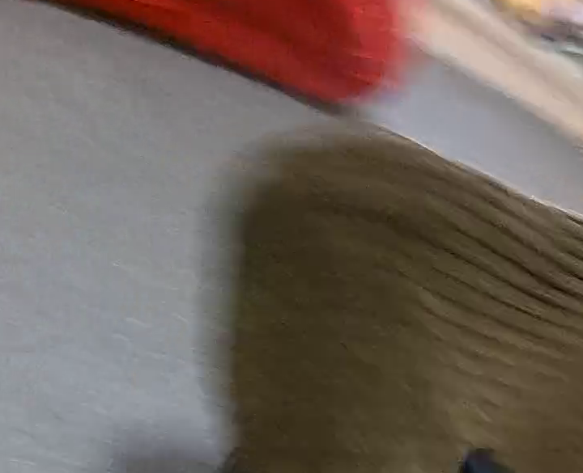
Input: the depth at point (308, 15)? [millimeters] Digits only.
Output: 652
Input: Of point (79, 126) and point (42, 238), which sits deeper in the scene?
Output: point (79, 126)
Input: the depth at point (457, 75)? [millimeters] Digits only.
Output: 1232
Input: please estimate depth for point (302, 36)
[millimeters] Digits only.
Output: 676
